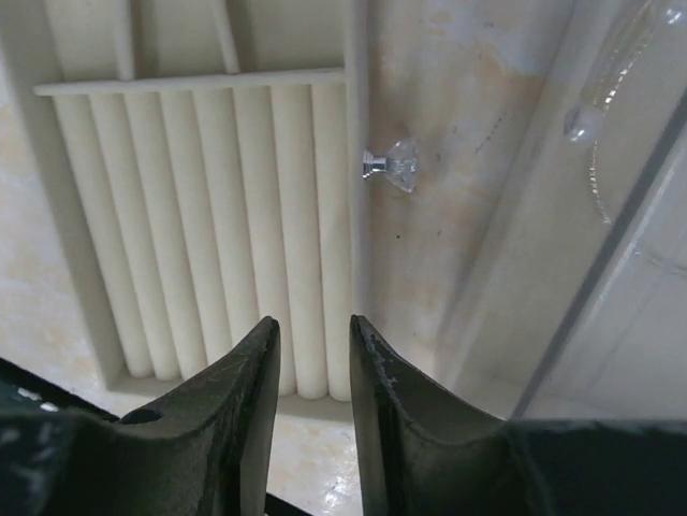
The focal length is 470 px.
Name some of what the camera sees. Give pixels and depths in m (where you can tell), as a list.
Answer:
- tiny crystal stud (391,165): 0.186 m
- ridged tray (225,215): 0.210 m
- hoop (671,264)

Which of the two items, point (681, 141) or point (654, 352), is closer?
point (681, 141)

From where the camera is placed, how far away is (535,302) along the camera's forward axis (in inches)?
7.79

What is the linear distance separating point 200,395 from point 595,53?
16.3 centimetres

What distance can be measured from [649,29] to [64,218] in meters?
0.251

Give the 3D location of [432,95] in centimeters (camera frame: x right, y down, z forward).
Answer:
(3.2, -6.0, 17.2)

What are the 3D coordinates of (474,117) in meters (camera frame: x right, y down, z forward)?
(0.048, -0.052, 0.173)

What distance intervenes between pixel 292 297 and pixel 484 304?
0.286 feet

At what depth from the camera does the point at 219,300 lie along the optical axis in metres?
0.230

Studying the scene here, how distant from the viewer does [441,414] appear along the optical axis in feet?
0.246

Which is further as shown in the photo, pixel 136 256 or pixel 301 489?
pixel 301 489

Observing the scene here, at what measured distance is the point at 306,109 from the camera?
0.183 metres

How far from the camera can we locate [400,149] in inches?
7.20

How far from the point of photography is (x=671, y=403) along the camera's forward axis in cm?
20.5

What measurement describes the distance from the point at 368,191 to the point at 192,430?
0.145 metres

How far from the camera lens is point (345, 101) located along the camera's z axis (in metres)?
0.178

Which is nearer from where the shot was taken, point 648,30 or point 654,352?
point 648,30

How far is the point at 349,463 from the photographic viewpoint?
0.843 feet
